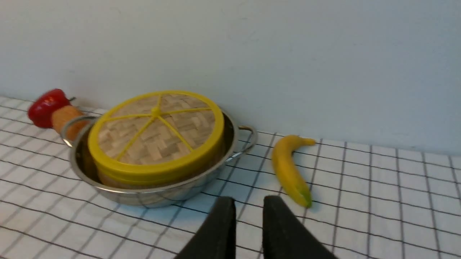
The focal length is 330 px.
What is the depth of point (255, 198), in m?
0.542
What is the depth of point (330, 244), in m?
0.465
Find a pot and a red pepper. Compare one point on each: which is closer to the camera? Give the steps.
Pot: pixel (167, 194), depth ≈ 48.2 cm
Red pepper: pixel (52, 101), depth ≈ 70.7 cm
Depths: 48.2 < 70.7
Closer to the camera: pot
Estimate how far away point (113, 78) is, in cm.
73.9
